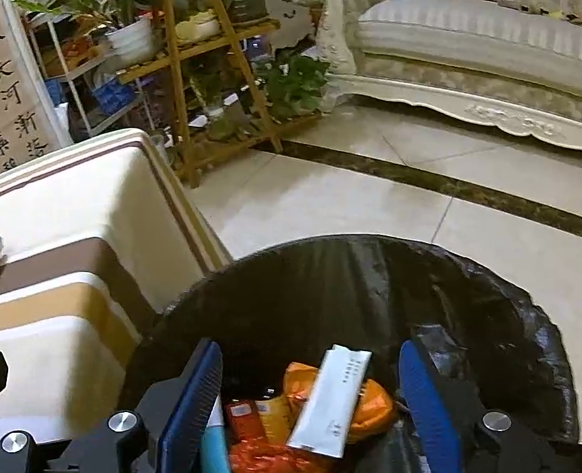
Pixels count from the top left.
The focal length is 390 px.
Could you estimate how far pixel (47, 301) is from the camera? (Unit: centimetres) 19.0 centimetres.
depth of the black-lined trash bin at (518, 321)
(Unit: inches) 8.3 inches.
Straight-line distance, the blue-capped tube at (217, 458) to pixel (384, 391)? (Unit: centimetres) 13.0 centimetres.
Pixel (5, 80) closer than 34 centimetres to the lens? Nope.
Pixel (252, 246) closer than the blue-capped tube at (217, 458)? Nope.
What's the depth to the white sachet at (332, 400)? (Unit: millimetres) 255 millimetres.
